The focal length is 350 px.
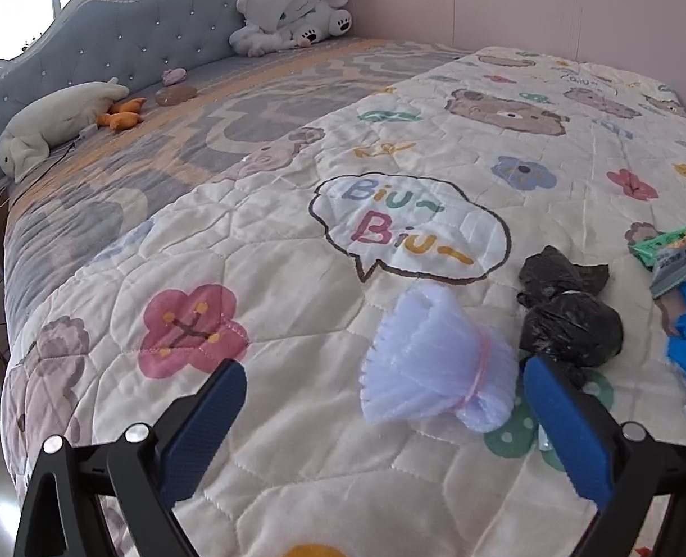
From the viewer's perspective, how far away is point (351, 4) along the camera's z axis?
1479mm

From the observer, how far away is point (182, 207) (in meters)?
0.347

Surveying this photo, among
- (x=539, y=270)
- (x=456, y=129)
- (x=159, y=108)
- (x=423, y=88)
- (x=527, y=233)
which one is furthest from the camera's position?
(x=159, y=108)

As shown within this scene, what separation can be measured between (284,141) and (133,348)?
359 mm

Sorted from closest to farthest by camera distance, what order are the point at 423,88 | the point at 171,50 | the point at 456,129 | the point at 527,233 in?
the point at 527,233 → the point at 456,129 → the point at 423,88 → the point at 171,50

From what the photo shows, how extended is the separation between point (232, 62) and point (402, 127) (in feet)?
4.503

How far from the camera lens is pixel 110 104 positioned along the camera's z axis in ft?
3.205

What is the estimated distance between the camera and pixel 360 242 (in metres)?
0.282

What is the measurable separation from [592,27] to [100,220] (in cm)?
172.4

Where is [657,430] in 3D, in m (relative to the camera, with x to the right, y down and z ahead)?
(0.186, 0.098, 0.128)

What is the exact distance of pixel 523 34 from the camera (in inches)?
42.75

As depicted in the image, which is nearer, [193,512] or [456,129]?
[193,512]

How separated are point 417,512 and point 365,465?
0.115 feet

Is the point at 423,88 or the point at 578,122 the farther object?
the point at 423,88

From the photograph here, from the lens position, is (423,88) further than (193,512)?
Yes

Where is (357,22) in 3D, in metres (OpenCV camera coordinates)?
(0.035, -1.428, 1.548)

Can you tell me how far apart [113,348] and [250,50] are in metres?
1.740

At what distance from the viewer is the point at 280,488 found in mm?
144

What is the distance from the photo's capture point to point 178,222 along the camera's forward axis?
12.57 inches

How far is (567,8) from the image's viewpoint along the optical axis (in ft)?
2.846

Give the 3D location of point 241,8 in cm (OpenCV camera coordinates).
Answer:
(-58.6, -138.7, 134.1)

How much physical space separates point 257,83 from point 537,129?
84.7 centimetres

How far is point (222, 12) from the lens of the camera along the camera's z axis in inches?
53.21
